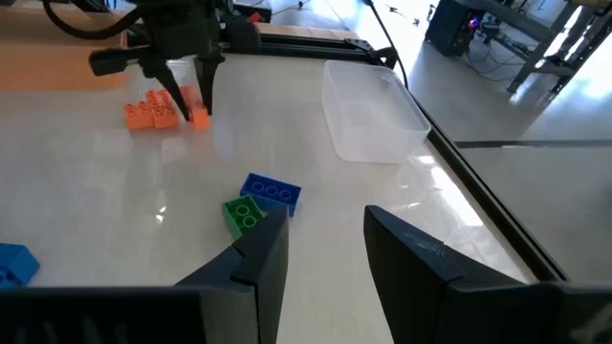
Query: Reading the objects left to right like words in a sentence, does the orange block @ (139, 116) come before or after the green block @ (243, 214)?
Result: before
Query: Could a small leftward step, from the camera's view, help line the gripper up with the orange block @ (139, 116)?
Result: yes
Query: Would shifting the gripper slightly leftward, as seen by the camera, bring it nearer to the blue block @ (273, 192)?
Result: yes
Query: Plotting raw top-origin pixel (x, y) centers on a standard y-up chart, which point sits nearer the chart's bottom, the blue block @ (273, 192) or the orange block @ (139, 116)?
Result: the orange block
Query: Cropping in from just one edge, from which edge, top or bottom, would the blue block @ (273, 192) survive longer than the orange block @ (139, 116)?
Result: top
